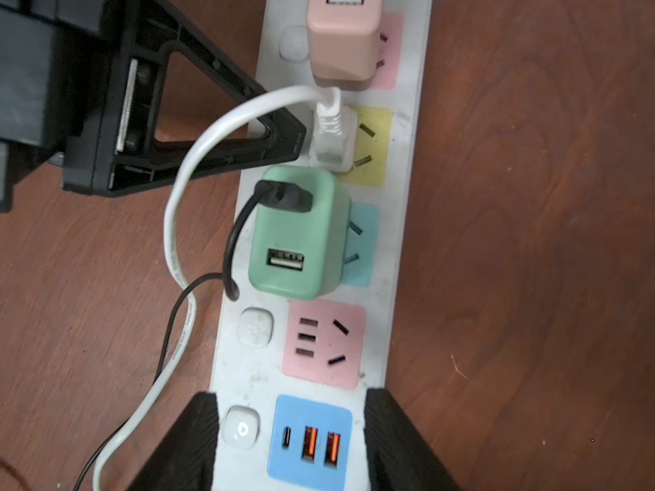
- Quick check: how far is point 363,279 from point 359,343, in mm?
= 25
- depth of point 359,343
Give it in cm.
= 15.1
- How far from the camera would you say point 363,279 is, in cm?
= 15.1
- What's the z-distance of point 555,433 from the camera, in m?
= 0.176
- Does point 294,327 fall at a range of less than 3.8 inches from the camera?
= No.
